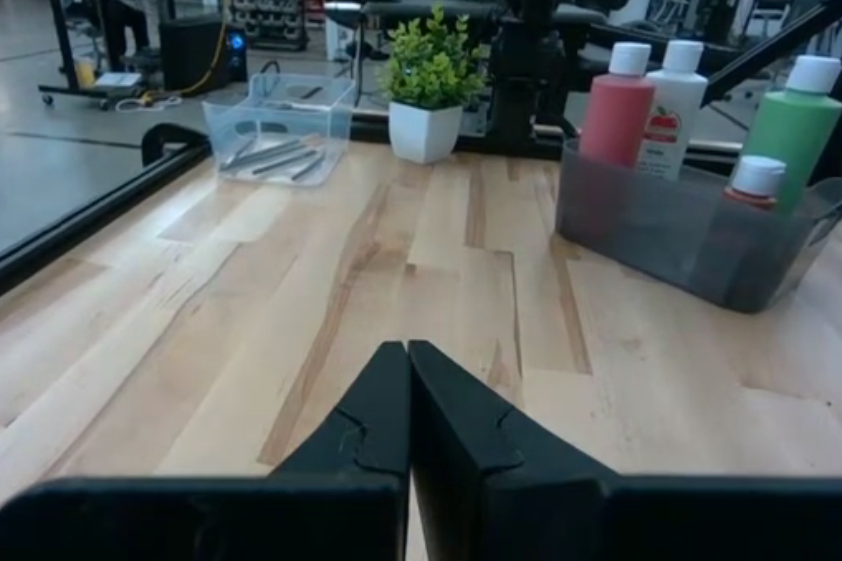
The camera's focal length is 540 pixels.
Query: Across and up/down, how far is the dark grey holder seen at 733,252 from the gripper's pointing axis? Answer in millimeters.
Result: right 260, down 65
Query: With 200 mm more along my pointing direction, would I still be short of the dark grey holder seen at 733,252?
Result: yes
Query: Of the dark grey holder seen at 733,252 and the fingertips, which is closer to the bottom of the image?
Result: the fingertips
